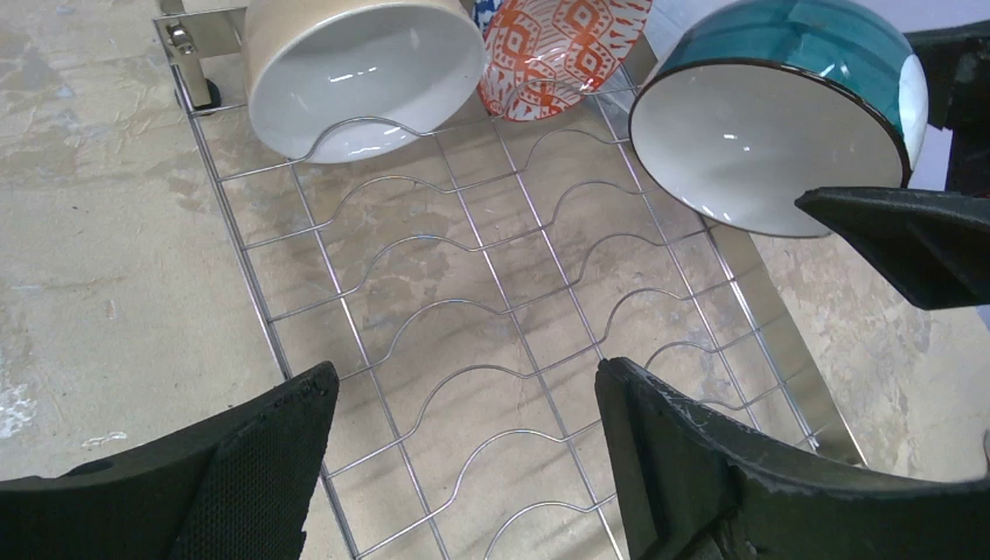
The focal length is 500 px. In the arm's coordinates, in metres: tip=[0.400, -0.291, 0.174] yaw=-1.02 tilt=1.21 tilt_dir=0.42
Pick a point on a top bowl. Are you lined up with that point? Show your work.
Top bowl: pixel (348, 58)
Spot straight below the gripper: (398, 417)
Gap right in the image ≈ -0.049 m
Gap up in the image ≈ 0.170 m
Image right, in the arm's axes = (cos(yaw), sin(yaw)) = (cos(-1.02), sin(-1.02)) = (0.523, -0.852)
Image up, in the arm's axes = (-sin(yaw), cos(yaw)) = (0.852, 0.523)
Move = gap right · image right + gap up · image up = -0.049 · (0.523, -0.852) + 0.170 · (0.852, 0.523) = (0.119, 0.131) m
Target = tip + move = (0.400, -0.291) + (0.119, 0.131) = (0.519, -0.160) m
Distance to move = √(0.119² + 0.131²) = 0.177 m
Lined up (within 0.02 m)? 0.177 ≥ 0.02, so no
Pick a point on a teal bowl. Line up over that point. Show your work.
Teal bowl: pixel (781, 105)
Spot straight below the gripper: (398, 417)
Gap right in the image ≈ 0.114 m
Gap up in the image ≈ 0.105 m
Image right, in the arm's axes = (cos(yaw), sin(yaw)) = (cos(-1.02), sin(-1.02)) = (0.523, -0.852)
Image up, in the arm's axes = (-sin(yaw), cos(yaw)) = (0.852, 0.523)
Move = gap right · image right + gap up · image up = 0.114 · (0.523, -0.852) + 0.105 · (0.852, 0.523) = (0.149, -0.042) m
Target = tip + move = (0.400, -0.291) + (0.149, -0.042) = (0.549, -0.333) m
Distance to move = √(0.149² + (-0.042)²) = 0.155 m
Lined up to begin with (within 0.02 m)? 0.155 ≥ 0.02, so no
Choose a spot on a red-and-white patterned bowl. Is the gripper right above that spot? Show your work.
Red-and-white patterned bowl: pixel (555, 40)
Spot straight below the gripper: (398, 417)
Gap right in the image ≈ 0.077 m
Gap up in the image ≈ 0.242 m
Image right, in the arm's axes = (cos(yaw), sin(yaw)) = (cos(-1.02), sin(-1.02)) = (0.523, -0.852)
Image up, in the arm's axes = (-sin(yaw), cos(yaw)) = (0.852, 0.523)
Move = gap right · image right + gap up · image up = 0.077 · (0.523, -0.852) + 0.242 · (0.852, 0.523) = (0.246, 0.061) m
Target = tip + move = (0.400, -0.291) + (0.246, 0.061) = (0.646, -0.230) m
Distance to move = √(0.246² + 0.061²) = 0.253 m
Lined up (within 0.02 m)? 0.253 ≥ 0.02, so no
